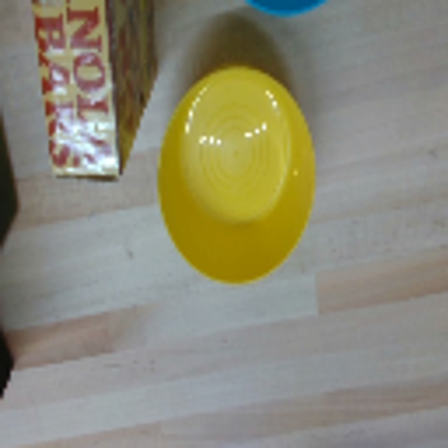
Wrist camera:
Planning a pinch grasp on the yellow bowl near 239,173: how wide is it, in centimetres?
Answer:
11.1 cm
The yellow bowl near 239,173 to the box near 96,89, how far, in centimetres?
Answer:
16.0 cm
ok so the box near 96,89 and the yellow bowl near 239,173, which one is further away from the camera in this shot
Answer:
the yellow bowl
